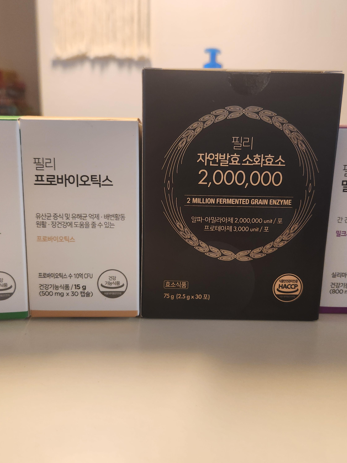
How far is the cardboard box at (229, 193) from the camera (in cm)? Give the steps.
Edges: (241, 71), (241, 318)
Physical span ≈ 15.8 cm
Span in the image = 318 − 71 = 247 px
Focal length ≈ 410 px
Depth = focal length × physical span ÷ span in the image = 410 × 15.8 ÷ 247 = 26.2 cm
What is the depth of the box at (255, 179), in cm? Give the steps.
Edges: (244, 71), (244, 320)
Physical span ≈ 15.8 cm
Span in the image = 320 − 71 = 249 px
Depth = focal length × physical span ÷ span in the image = 410 × 15.8 ÷ 249 = 26.0 cm
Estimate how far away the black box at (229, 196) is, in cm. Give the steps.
Edges: (242, 71), (242, 319)
Physical span ≈ 15.8 cm
Span in the image = 319 − 71 = 248 px
Depth = focal length × physical span ÷ span in the image = 410 × 15.8 ÷ 248 = 26.1 cm
